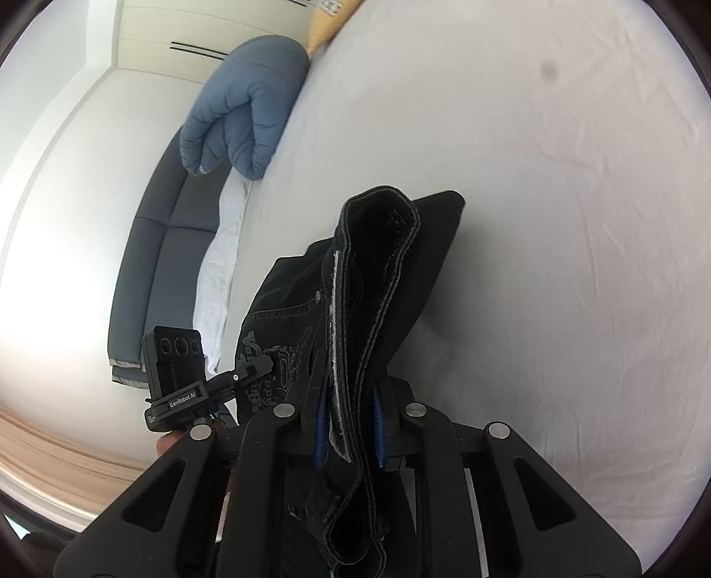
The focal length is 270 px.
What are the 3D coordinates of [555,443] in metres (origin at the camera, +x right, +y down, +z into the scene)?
(0.101, 0.075, 0.094)

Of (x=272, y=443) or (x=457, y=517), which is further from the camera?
(x=272, y=443)

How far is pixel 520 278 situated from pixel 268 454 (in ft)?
0.483

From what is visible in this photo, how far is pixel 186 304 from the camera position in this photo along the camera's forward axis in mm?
1538

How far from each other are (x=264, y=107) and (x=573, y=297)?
1083mm

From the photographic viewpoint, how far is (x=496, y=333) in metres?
0.142

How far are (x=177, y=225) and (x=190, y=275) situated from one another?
366 millimetres

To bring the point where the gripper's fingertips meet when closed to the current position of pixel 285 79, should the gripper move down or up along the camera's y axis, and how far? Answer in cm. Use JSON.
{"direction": "up", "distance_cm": 86.1}

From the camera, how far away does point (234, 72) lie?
2.408ft

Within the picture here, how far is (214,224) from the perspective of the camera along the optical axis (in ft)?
5.505

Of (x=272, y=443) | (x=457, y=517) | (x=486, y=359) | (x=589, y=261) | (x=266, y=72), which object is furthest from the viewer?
(x=266, y=72)

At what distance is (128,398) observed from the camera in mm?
1296

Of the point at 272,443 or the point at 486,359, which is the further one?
the point at 486,359

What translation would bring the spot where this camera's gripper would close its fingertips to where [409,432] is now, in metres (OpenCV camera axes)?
(0.017, 0.007, -0.053)

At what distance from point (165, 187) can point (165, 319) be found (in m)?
0.914

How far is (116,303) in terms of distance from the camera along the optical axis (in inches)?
50.19

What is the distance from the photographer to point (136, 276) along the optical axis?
1.382 meters

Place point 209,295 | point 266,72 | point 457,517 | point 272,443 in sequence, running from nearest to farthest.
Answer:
1. point 457,517
2. point 272,443
3. point 266,72
4. point 209,295

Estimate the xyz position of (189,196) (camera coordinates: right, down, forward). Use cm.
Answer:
(-112.5, -66.4, 160.2)

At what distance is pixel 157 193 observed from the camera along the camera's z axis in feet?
4.861

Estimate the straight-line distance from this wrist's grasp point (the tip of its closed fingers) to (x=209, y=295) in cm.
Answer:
134.3

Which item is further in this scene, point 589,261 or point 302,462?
point 589,261

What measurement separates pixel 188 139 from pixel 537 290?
1370mm

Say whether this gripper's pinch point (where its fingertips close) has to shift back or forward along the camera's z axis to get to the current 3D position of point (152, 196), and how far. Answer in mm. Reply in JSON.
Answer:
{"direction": "forward", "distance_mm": 1333}

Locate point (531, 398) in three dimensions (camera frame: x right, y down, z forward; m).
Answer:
(0.092, 0.054, 0.113)

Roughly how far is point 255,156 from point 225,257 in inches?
21.63

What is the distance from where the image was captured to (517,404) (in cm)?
11.9
